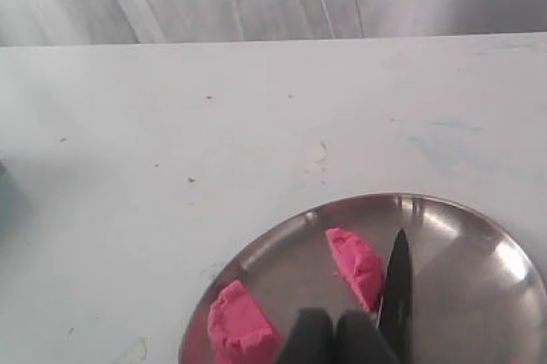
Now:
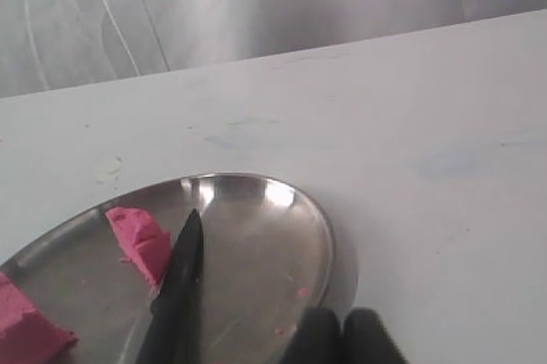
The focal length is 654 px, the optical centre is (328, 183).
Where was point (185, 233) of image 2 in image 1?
[397, 262]
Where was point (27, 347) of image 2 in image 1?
[259, 357]
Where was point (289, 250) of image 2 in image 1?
[502, 307]
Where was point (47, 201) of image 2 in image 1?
[259, 184]
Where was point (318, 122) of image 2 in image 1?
[529, 141]
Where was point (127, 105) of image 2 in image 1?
[326, 78]
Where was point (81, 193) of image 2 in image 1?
[290, 181]
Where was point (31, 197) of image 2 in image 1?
[244, 176]
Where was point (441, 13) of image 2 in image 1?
out of view
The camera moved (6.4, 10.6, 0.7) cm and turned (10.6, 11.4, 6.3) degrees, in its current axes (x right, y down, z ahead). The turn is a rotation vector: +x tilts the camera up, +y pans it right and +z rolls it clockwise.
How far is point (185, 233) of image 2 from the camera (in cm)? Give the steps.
Match in image 1: (397, 262)
Lens distortion: small
Corrected for the turn = (397, 262) rotated by (-10.6, -11.4, -6.3) degrees = (282, 388)
Disparity in y = 388 - 233 = 155 px
Pixels from centre = 388 - 183 = 205 px
Depth = (focal length * move down - pixels from centre * move ahead) / disparity = (654 * 10.6 - 205 * 0.7) / 155 = (6932.4 - 143.5) / 155 = 6788.9 / 155 = 43.8 cm
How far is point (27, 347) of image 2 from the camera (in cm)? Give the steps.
Match in image 1: (259, 357)
Lens distortion: small
Corrected for the turn = (259, 357) rotated by (-10.6, -11.4, -6.3) degrees = (142, 521)
Disparity in y = 521 - 347 = 174 px
Pixels from centre = 521 - 183 = 338 px
Depth = (focal length * move down - pixels from centre * move ahead) / disparity = (654 * 10.6 - 338 * 0.7) / 174 = (6932.4 - 236.6) / 174 = 6695.8 / 174 = 38.5 cm
